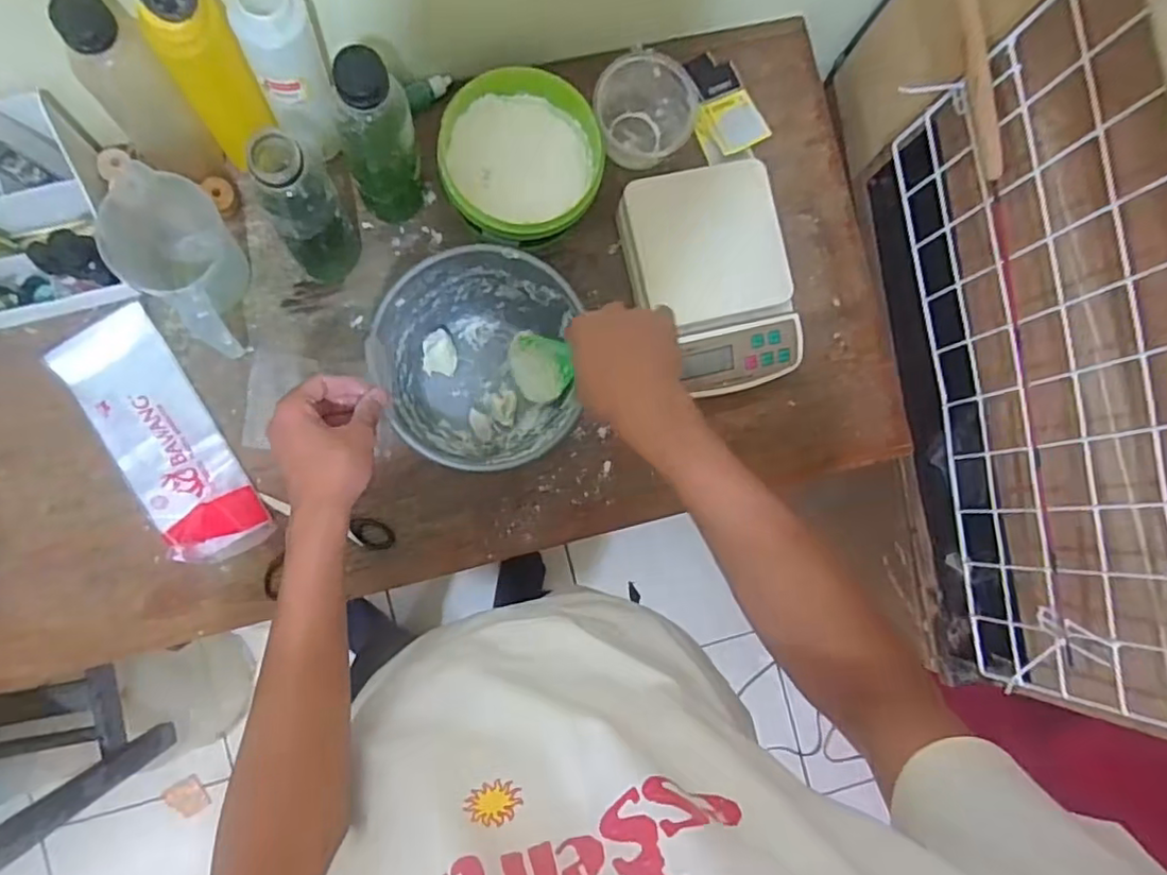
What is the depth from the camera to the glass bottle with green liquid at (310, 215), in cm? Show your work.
Opposite edges: (263, 131), (341, 281)
Physical size across the view ≈ 14.9 cm
Apparent size = √((341 − 263)² + (281 − 131)²) = 169 px
Focal length ≈ 650 px
Distance from the camera = focal length × physical size / apparent size = 650 × 14.9 / 169 = 57.3 cm
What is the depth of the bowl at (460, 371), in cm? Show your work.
Opposite edges: (474, 243), (473, 472)
Physical size across the view ≈ 22.1 cm
Apparent size = √((474 − 473)² + (472 − 243)²) = 229 px
Distance from the camera = focal length × physical size / apparent size = 650 × 22.1 / 229 = 62.7 cm
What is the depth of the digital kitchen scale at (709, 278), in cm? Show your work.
Opposite edges: (690, 169), (742, 391)
Physical size across the view ≈ 23.6 cm
Apparent size = √((742 − 690)² + (391 − 169)²) = 228 px
Distance from the camera = focal length × physical size / apparent size = 650 × 23.6 / 228 = 67.3 cm
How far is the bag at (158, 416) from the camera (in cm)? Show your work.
Opposite edges: (91, 324), (241, 551)
Physical size across the view ≈ 27.0 cm
Apparent size = √((241 − 91)² + (551 − 324)²) = 272 px
Distance from the camera = focal length × physical size / apparent size = 650 × 27.0 / 272 = 64.5 cm
